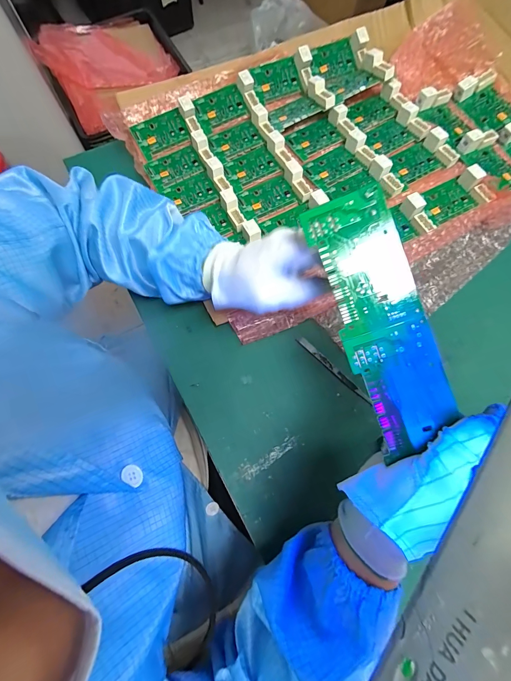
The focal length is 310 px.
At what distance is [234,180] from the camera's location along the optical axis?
0.427 meters

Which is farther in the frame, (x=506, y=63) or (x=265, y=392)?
(x=506, y=63)

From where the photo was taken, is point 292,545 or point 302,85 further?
point 302,85

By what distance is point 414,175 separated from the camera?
43.4cm

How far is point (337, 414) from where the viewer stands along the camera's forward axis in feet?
1.184

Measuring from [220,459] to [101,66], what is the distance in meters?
1.614

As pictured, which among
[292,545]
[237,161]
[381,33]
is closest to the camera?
[292,545]

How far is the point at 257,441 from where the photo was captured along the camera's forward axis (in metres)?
0.350

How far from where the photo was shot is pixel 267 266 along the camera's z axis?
268 millimetres

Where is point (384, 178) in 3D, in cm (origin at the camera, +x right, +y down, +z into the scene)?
(17.3, -21.8, 41.5)

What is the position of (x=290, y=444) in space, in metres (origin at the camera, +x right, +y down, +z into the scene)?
(0.038, 0.114, 0.351)

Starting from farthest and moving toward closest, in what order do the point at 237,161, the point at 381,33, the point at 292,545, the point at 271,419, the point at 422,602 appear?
the point at 381,33, the point at 237,161, the point at 271,419, the point at 292,545, the point at 422,602

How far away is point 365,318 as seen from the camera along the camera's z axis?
0.229 m

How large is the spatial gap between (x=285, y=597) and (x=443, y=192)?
49.8cm

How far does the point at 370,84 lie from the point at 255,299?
1.412 ft

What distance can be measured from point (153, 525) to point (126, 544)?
0.025 m

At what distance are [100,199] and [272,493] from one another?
349 millimetres

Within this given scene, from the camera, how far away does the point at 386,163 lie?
412 mm

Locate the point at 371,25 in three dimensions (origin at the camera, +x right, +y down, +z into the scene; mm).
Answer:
(185, -502, 482)

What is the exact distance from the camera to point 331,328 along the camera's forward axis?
1.263ft

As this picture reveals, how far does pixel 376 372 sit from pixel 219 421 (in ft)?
0.619

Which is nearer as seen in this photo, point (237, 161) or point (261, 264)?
point (261, 264)

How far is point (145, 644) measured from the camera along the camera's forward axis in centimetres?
21.2
